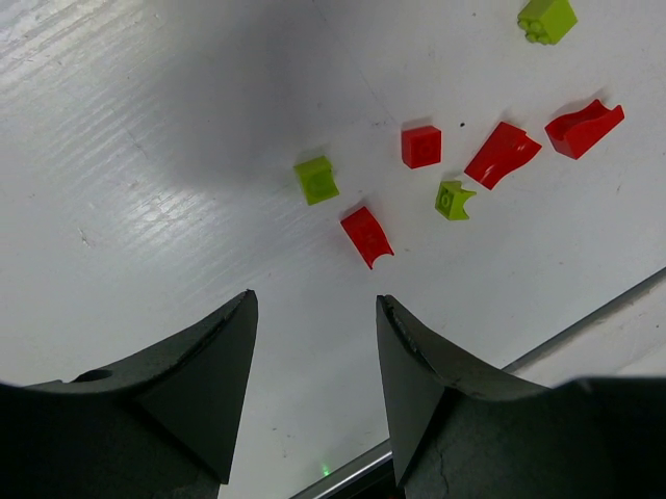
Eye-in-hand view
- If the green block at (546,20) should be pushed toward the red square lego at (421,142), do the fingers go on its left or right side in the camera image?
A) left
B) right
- B
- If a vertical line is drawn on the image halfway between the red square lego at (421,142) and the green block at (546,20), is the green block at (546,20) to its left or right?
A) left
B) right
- B
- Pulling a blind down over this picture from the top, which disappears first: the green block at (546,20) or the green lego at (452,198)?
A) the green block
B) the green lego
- A
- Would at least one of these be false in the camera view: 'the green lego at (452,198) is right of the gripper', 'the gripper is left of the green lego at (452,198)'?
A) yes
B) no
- B
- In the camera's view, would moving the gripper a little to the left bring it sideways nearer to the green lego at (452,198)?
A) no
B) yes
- A
